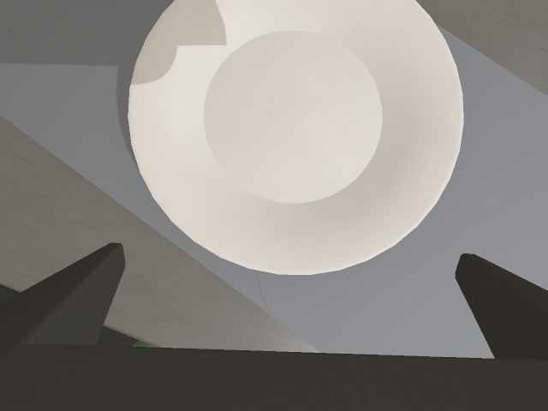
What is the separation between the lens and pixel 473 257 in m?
0.111

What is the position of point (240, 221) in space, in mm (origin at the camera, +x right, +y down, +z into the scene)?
(-21, 10, 240)

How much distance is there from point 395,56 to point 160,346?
0.240 metres

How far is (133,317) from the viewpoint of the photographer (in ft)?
0.800

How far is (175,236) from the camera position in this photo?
24.9 cm

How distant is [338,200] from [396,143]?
52 millimetres

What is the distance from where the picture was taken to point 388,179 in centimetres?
24.9

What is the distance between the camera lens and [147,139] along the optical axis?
0.778ft

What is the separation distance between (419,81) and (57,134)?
240 mm

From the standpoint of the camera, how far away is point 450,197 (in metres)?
0.260

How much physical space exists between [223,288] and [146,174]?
8.6 centimetres

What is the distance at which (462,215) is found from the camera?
0.259 m

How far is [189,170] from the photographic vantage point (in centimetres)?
24.3

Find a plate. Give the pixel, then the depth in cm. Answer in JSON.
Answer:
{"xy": [295, 127], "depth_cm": 25.6}

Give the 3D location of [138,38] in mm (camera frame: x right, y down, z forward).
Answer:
(-94, -115, 262)
